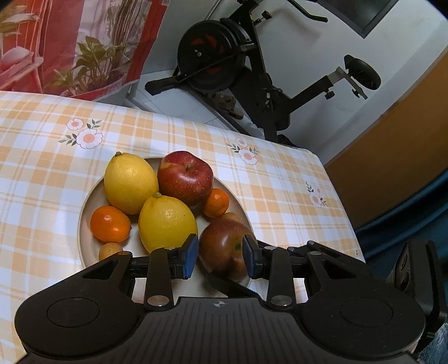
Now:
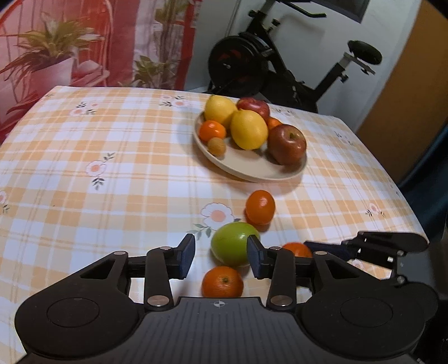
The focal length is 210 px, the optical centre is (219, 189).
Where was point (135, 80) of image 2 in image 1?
[77, 66]
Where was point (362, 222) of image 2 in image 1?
hidden
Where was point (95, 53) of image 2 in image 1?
[25, 37]
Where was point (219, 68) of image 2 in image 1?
[189, 53]
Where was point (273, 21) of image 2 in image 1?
[264, 13]
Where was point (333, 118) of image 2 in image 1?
[308, 155]
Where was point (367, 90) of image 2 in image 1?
[351, 110]
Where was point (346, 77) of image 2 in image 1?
[332, 94]
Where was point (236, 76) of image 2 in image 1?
[206, 66]
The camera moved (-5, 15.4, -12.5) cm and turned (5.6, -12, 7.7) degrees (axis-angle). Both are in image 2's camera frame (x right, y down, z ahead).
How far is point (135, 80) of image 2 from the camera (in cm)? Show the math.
Match in image 1: (77, 66)
Lens distortion: too large to triangulate
Depth by eye ≈ 70.1 cm
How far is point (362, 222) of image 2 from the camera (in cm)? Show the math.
Match in image 1: hidden, so can't triangulate
Depth by eye ≈ 29.5 cm
